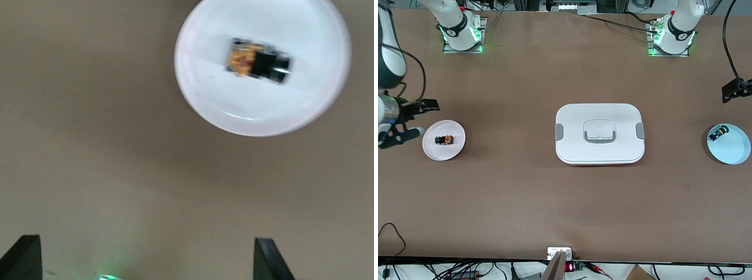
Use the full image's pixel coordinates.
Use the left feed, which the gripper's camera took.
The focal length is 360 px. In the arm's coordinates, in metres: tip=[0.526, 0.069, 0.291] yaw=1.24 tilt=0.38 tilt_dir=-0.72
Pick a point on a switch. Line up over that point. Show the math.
Switch: pixel (257, 60)
Going straight down, the gripper lands at: (198, 56)
Error right in the image ≈ 0.064 m
Error up in the image ≈ 0.005 m
Image right, in the arm's axes = (cos(yaw), sin(yaw)) = (cos(1.24), sin(1.24)) = (0.325, 0.946)
Image up, in the arm's axes = (-sin(yaw), cos(yaw)) = (-0.946, 0.325)
Move = error right × image right + error up × image up = 0.064 × (0.325, 0.946) + 0.005 × (-0.946, 0.325) = (0.016, 0.062) m
New position = tip + move = (0.526, 0.069) + (0.016, 0.062) = (0.542, 0.131) m
Distance to move = √(0.016² + 0.062²) = 0.064 m
Lined up already (within 0.02 m)? 0.064 ≥ 0.02, so no
